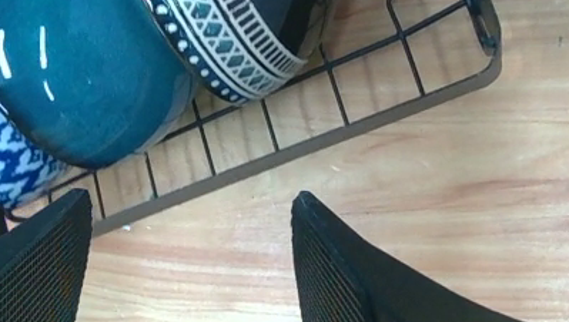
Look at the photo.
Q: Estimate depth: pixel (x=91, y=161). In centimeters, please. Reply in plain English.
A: Close to 24.6 cm.
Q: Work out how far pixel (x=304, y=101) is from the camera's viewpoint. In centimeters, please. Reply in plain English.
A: About 31.5 cm.
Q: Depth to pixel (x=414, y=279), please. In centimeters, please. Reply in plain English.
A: Maybe 9.5 cm.
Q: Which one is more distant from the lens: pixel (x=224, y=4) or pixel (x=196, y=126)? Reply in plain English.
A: Pixel (x=196, y=126) is further away.
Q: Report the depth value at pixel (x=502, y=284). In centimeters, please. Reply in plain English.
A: Somewhere near 28.6 cm.
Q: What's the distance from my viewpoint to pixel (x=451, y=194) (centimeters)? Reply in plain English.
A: Depth: 29.3 cm.
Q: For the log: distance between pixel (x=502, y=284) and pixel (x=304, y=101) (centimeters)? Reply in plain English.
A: They're about 12.4 cm apart.
